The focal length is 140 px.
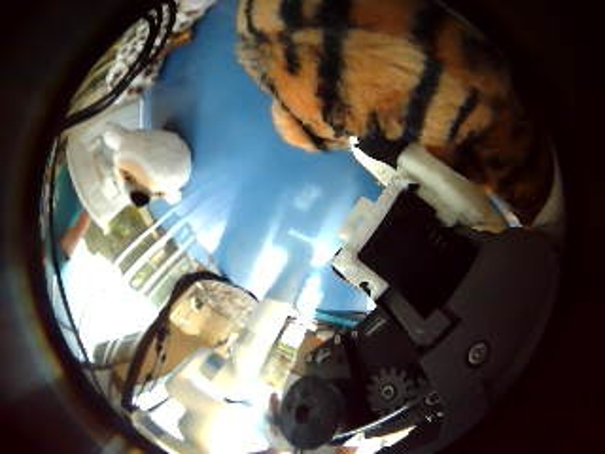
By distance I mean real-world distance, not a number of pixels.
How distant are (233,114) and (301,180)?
71 mm

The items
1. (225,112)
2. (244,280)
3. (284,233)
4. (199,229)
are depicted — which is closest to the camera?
(225,112)

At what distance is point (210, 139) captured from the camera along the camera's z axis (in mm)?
102

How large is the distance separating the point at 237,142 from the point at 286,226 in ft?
0.268

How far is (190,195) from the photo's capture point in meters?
0.175

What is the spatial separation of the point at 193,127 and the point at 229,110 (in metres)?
0.055

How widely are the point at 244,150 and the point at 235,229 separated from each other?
0.353ft

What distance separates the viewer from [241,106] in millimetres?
76

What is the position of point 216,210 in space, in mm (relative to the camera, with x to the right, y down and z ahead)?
(-108, -16, 167)

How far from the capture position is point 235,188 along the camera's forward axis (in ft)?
0.418

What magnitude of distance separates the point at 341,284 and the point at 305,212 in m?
0.103

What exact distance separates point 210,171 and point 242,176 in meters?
0.045

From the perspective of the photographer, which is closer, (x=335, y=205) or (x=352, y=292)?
(x=335, y=205)

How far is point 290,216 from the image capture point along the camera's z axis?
4.83 inches

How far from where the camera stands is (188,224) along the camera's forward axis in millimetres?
246

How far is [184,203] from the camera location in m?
0.198

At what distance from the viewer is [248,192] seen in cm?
12.4

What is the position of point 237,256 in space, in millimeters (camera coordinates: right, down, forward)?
(-106, 55, 225)

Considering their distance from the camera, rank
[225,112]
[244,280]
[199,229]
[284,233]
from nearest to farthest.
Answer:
[225,112] → [284,233] → [199,229] → [244,280]

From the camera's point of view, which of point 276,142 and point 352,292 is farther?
point 352,292

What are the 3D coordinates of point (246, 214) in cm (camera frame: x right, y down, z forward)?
(-5.7, -0.9, 14.5)

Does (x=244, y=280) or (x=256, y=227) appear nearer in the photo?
(x=256, y=227)

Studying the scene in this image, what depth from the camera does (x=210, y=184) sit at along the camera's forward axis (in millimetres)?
140
